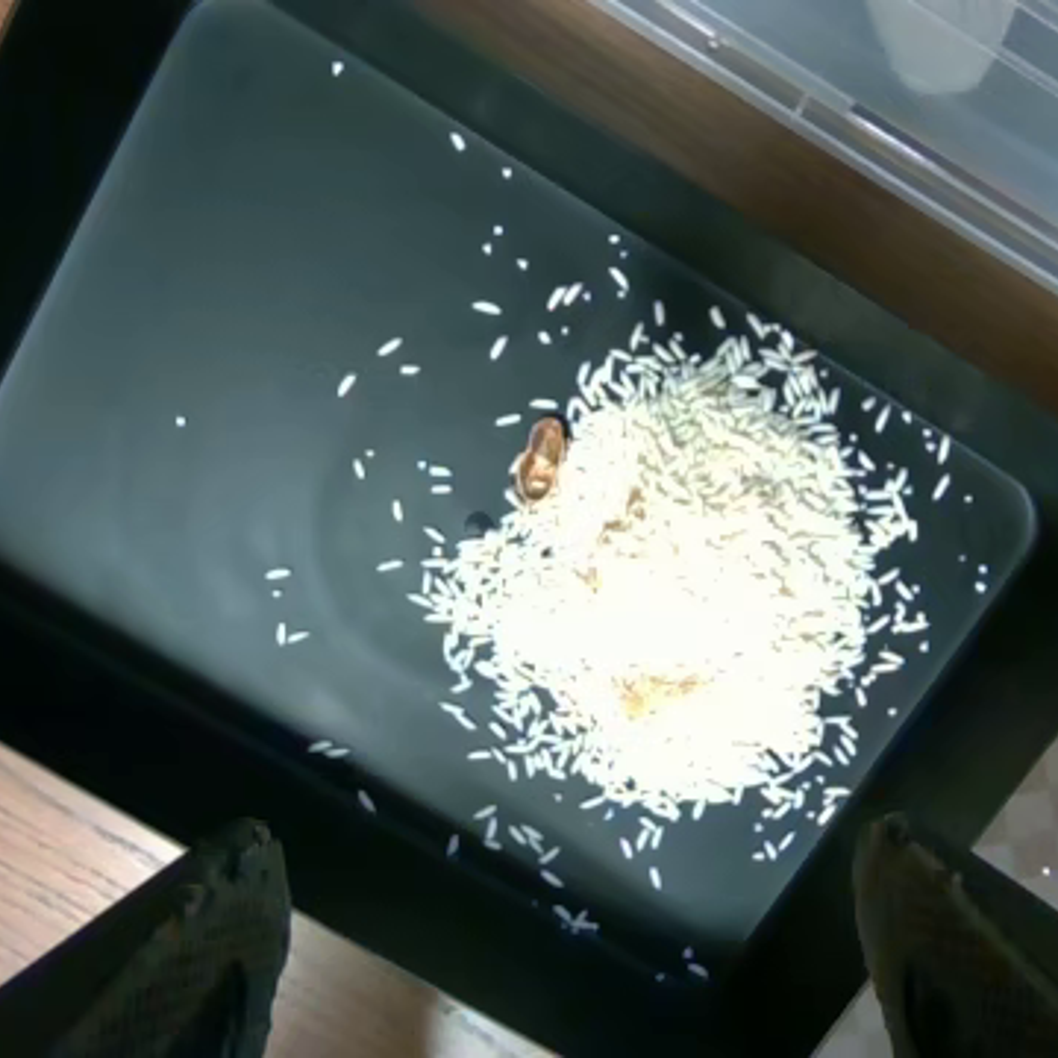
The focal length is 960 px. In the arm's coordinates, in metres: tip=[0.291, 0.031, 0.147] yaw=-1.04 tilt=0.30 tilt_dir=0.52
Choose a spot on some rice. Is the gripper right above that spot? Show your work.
Rice: pixel (677, 601)
Where the gripper would land: (557, 572)
Error right in the image ≈ 0.031 m
Error up in the image ≈ -0.007 m
Image right, in the arm's axes = (cos(yaw), sin(yaw)) = (cos(-1.04), sin(-1.04)) = (0.506, -0.862)
Image up, in the arm's axes = (-sin(yaw), cos(yaw)) = (0.862, 0.506)
Move = error right × image right + error up × image up = 0.031 × (0.506, -0.862) + (-0.007) × (0.862, 0.506) = (0.010, -0.030) m
New position = tip + move = (0.291, 0.031) + (0.010, -0.030) = (0.301, 0.001) m
Length of the move = √(0.010² + (-0.030)²) = 0.032 m
Lined up (within 0.02 m)? 0.032 ≥ 0.02, so no
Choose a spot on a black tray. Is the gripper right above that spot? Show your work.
Black tray: pixel (57, 351)
Where the gripper would land: (557, 572)
Error right in the image ≈ -0.129 m
Error up in the image ≈ 0.055 m
Image right, in the arm's axes = (cos(yaw), sin(yaw)) = (cos(-1.04), sin(-1.04)) = (0.506, -0.862)
Image up, in the arm's axes = (-sin(yaw), cos(yaw)) = (0.862, 0.506)
Move = error right × image right + error up × image up = -0.129 × (0.506, -0.862) + 0.055 × (0.862, 0.506) = (-0.018, 0.139) m
New position = tip + move = (0.291, 0.031) + (-0.018, 0.139) = (0.273, 0.170) m
Length of the move = √((-0.018)² + 0.139²) = 0.140 m
Lined up (within 0.02 m)? 0.140 ≥ 0.02, so no
